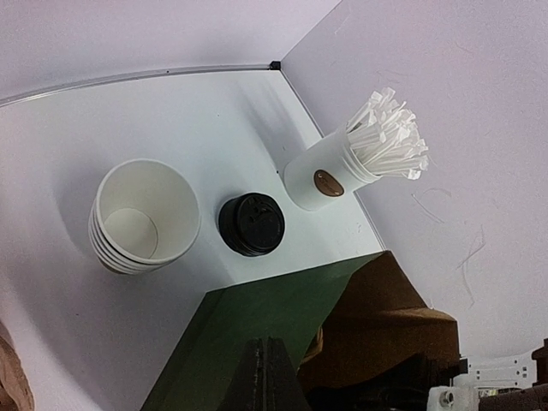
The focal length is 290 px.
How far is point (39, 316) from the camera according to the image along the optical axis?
0.231m

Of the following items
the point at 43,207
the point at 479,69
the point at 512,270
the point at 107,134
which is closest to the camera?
the point at 43,207

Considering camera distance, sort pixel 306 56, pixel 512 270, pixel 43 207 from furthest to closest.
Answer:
pixel 306 56
pixel 512 270
pixel 43 207

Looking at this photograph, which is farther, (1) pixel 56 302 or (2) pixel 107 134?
(2) pixel 107 134

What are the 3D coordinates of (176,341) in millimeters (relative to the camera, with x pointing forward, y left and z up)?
(313, 108, -170)

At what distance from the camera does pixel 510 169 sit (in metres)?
0.423

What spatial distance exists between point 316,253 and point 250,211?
0.555 ft

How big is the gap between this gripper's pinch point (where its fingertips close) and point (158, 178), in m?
0.196

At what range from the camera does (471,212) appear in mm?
504

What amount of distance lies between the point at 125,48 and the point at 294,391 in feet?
1.578

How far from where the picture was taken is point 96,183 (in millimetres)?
327

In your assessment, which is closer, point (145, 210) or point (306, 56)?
point (145, 210)

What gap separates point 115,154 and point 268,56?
45.4 centimetres

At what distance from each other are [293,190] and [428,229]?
335mm

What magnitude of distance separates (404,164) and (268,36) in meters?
0.399

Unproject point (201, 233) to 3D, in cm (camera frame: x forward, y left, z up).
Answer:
(39.1, 8.8, -4.5)

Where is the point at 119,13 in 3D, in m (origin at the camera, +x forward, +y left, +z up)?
(0.306, 0.200, 0.256)

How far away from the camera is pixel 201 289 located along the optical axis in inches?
14.13

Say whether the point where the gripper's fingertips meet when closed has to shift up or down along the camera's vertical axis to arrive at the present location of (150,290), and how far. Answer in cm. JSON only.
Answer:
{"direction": "down", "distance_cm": 5.5}

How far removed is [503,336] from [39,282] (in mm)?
909

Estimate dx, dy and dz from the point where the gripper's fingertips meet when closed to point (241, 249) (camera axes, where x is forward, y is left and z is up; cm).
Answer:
(30.5, 3.3, -1.5)

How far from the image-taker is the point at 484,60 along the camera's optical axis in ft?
1.287

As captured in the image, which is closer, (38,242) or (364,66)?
(38,242)

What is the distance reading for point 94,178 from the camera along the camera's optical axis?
0.328 m

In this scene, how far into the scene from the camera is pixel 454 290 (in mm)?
572

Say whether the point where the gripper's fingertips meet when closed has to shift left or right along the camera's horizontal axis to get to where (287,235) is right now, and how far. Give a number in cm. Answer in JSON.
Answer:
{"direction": "right", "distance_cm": 3.6}

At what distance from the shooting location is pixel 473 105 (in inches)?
17.28
